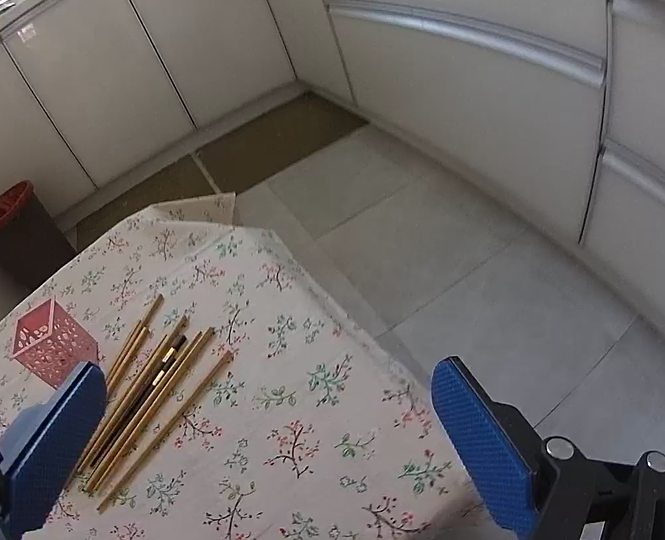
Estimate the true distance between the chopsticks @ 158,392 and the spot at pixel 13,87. about 111.0 cm
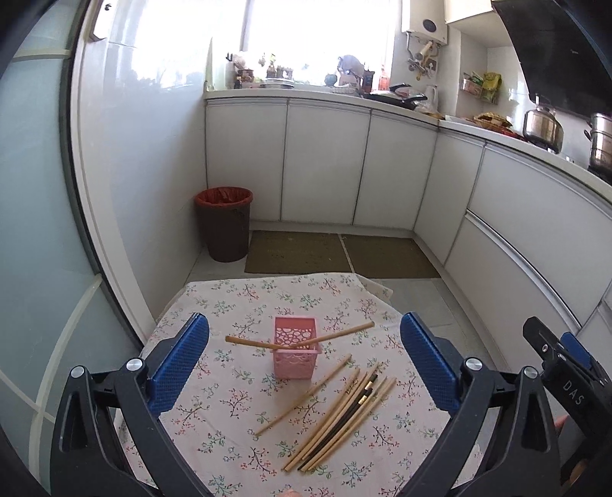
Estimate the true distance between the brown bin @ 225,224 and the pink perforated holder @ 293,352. about 76.4 cm
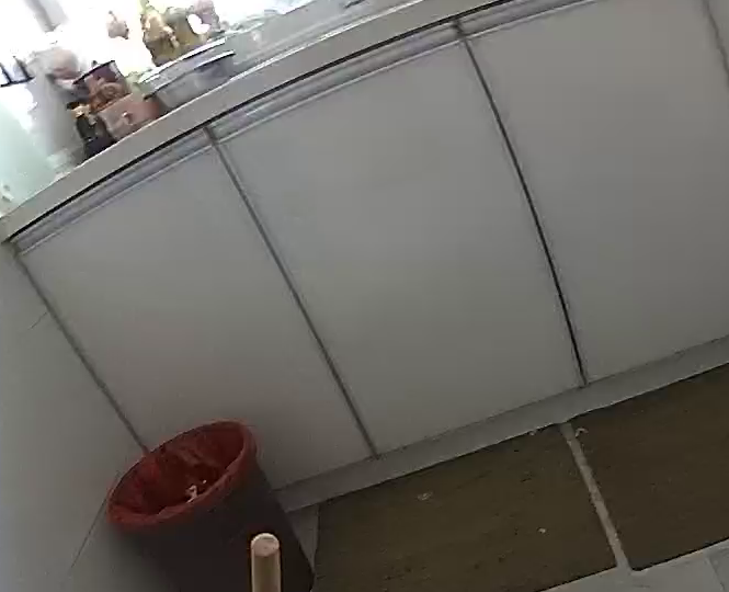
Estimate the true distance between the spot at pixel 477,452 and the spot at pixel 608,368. about 29.8 cm
